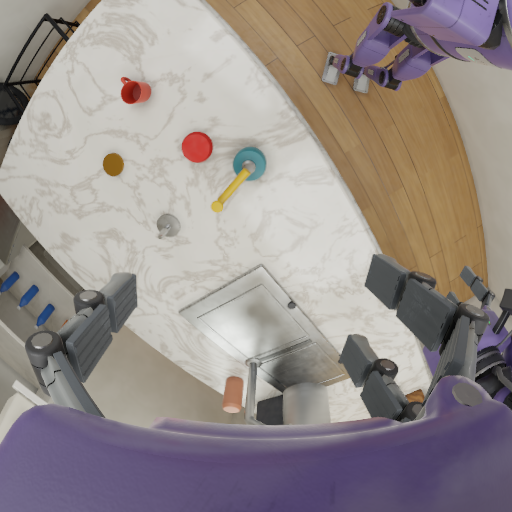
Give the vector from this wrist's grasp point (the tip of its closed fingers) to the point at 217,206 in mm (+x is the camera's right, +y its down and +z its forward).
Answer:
(-104, -164, 579)

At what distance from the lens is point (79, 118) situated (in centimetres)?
69.4

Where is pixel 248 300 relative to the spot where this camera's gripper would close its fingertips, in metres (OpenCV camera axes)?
(-0.027, 0.155, 0.920)

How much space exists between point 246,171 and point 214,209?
140 millimetres

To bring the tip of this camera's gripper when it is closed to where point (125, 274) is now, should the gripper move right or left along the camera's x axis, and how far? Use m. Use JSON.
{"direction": "left", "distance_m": 0.066}

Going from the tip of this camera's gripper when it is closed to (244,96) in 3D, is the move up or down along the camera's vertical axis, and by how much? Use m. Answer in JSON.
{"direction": "up", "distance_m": 0.486}

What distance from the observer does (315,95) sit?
1403mm

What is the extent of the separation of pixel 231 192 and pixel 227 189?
0.046 feet

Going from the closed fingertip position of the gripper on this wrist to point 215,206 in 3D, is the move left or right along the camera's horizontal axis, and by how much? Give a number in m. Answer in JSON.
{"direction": "left", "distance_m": 0.110}

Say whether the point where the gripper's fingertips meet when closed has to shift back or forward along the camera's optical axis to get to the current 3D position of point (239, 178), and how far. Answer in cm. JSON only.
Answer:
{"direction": "forward", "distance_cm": 54.7}

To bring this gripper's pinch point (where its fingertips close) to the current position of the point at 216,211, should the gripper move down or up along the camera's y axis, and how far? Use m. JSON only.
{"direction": "up", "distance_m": 0.151}

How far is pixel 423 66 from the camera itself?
2.172ft

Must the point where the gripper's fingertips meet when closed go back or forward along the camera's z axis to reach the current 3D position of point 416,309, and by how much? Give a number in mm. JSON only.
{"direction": "back", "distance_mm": 47}

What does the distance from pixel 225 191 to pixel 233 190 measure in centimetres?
2.3

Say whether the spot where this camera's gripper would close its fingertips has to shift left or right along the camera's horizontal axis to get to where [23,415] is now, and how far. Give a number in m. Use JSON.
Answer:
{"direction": "left", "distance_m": 0.028}

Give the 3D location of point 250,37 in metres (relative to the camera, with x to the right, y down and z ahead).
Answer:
(-0.033, -1.321, 1.218)

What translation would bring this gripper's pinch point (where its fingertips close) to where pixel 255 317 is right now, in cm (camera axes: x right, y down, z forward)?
(0.1, 23.8, 97.2)

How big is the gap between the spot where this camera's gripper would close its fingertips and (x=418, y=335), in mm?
88

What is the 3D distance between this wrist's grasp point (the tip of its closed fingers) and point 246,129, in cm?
70.3

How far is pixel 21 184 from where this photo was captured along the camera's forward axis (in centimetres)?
82.8
